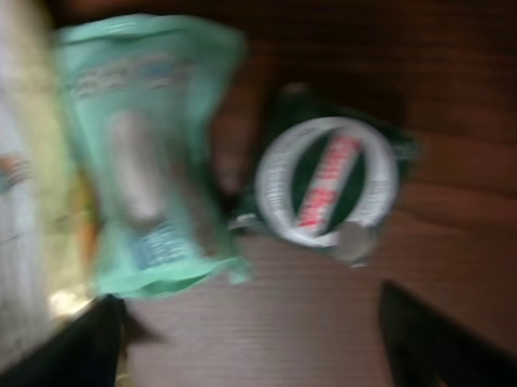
Q: I need the width of the green packet at pixel (337, 156).
A: 60 millimeters.
Q: What is the distance between the camera and the teal packet at pixel (147, 65)?
A: 127 millimeters.
